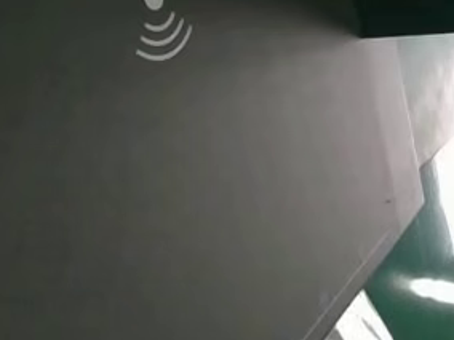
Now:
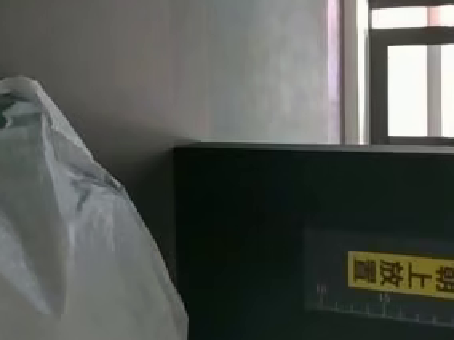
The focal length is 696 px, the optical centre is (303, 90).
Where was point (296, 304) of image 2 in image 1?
out of view
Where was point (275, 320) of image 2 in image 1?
out of view
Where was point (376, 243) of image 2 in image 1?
out of view
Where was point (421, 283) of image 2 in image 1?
out of view
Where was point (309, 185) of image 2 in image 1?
out of view
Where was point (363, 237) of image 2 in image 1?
out of view
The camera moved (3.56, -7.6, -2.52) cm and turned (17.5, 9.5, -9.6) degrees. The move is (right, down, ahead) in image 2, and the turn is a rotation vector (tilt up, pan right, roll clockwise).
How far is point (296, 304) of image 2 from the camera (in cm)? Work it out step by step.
Match in image 1: out of view, so can't triangulate
Estimated depth ≈ 38.6 cm
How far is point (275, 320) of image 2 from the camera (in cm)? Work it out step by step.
Match in image 1: out of view, so can't triangulate
Estimated depth ≈ 39.3 cm
